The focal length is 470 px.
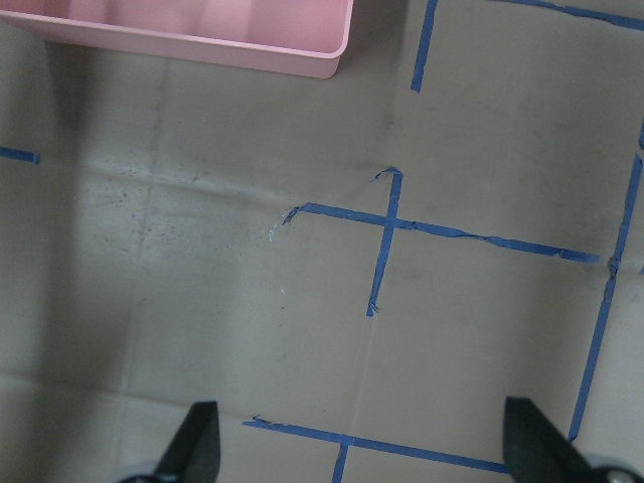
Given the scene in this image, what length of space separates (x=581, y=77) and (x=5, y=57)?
23.15 inches

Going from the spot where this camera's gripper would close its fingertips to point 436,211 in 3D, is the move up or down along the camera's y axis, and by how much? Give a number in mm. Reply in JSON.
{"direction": "up", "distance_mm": 88}

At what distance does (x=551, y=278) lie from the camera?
48.7 cm

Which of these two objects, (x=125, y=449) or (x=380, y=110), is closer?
(x=380, y=110)

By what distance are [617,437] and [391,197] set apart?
35.5cm

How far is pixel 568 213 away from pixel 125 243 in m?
0.461

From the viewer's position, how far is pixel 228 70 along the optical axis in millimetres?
475

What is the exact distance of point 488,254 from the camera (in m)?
0.486

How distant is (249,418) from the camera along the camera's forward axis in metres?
0.507

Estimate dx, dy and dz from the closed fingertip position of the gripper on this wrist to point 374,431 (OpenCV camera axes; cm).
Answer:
(4.3, 14.7, 34.5)

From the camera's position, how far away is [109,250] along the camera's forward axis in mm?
495

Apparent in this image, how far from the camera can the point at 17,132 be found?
486 millimetres

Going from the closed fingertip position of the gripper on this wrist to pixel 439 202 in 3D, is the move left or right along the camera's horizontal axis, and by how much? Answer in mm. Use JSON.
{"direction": "right", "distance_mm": 107}

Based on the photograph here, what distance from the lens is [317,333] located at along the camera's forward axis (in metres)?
0.497

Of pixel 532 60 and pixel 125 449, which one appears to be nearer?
pixel 532 60

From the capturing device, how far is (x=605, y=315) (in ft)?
1.604

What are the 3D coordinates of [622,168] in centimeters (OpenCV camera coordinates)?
(30.4, -7.5, 47.5)

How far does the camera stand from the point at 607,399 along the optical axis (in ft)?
1.630

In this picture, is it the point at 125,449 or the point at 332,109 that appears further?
the point at 125,449

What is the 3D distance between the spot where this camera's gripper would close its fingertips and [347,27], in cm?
30.9

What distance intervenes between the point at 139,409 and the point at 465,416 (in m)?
0.353

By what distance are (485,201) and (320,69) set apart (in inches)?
8.34

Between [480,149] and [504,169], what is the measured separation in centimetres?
3.2

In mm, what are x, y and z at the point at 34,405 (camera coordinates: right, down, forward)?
(-318, 180, 511)

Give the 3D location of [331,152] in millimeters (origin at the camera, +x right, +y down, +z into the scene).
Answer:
(8, -92, 480)
